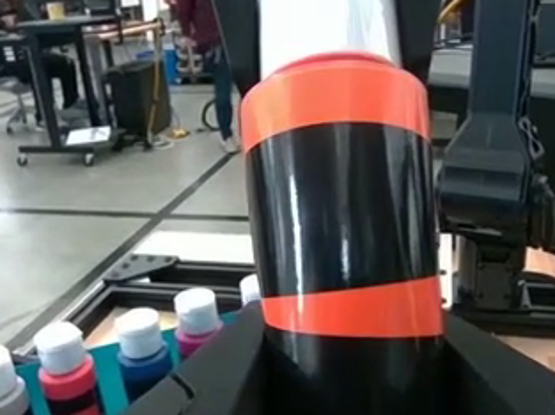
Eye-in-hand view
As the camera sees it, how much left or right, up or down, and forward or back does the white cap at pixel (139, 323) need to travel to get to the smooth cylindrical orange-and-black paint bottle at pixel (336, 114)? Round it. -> Right by 10cm; up by 8cm; back by 27cm.
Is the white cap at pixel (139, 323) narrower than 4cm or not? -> Yes.
